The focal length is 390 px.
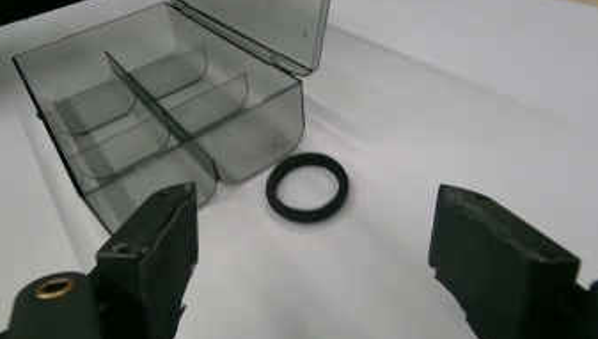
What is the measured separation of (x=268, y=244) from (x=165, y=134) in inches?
4.40

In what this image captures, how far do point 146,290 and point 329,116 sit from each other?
207 millimetres

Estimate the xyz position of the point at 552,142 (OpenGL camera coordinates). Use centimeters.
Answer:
(14.1, 1.5, -22.3)

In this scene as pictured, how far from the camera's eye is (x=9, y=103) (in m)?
0.313

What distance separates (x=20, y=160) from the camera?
255 millimetres

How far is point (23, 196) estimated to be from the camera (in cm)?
23.0

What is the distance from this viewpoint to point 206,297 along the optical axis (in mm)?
172

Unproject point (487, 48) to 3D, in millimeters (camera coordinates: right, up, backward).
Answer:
(142, 91, -302)

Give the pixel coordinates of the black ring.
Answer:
(307, 185)

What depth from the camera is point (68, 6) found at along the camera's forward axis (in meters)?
0.496

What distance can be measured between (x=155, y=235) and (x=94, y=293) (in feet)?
0.047

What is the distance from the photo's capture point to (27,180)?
9.46 inches

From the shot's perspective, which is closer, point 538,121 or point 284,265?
point 284,265

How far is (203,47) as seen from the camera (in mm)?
293

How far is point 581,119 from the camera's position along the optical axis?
0.235 m

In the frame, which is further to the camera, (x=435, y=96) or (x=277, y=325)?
(x=435, y=96)

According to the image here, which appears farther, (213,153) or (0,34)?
(0,34)

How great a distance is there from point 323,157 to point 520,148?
0.110m
